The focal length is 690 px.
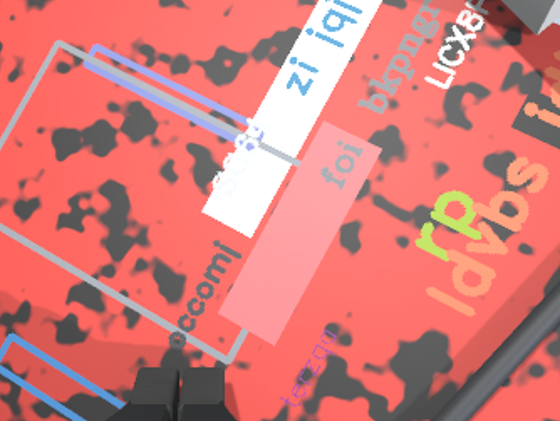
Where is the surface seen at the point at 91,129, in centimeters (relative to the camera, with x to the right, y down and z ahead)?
(-4.2, -1.8, 15.3)

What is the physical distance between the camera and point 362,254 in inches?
5.50

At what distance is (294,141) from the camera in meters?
0.15

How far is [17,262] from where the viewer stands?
15.0 cm

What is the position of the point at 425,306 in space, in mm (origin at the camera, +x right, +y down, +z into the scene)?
(29, 19, 136)

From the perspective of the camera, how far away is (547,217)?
0.447ft

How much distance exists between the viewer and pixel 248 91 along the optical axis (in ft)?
0.49

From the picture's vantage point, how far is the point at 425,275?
137mm

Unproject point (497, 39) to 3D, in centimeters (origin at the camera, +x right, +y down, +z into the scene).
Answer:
(4.4, -3.5, 14.4)

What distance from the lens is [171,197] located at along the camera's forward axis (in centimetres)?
14.8

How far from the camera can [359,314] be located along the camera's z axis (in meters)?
0.14

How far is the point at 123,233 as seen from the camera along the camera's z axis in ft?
0.48
